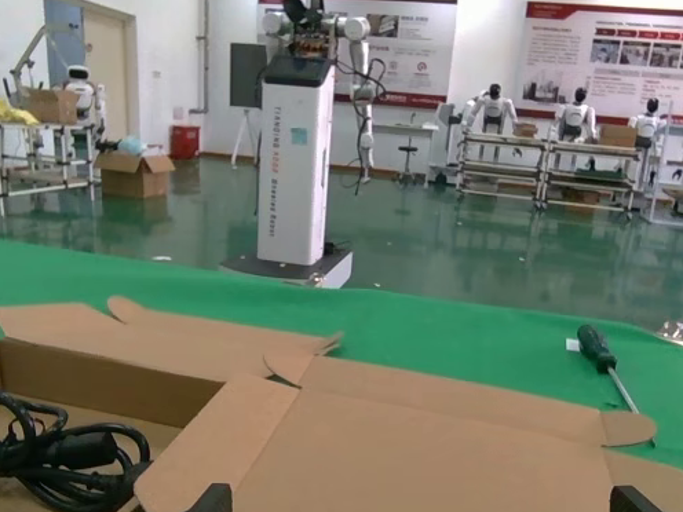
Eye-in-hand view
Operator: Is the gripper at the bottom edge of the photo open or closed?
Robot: The gripper is open.
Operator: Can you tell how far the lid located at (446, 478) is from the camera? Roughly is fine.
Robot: 0.37 m.
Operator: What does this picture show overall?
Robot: It shows a robotics lab with a green floor and several robots in the background, seen over a green-covered table holding an open cardboard box with black cables and a screwdriver.
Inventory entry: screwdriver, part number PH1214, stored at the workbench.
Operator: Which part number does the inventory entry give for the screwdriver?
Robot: The part number given is PH1214.
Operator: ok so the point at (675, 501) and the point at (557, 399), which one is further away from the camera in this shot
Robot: The point at (557, 399).
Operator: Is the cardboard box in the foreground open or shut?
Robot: The cardboard box is open.
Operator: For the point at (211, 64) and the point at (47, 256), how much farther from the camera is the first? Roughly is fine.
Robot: 6.22 m.
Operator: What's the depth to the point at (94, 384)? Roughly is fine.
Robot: 0.49 m.
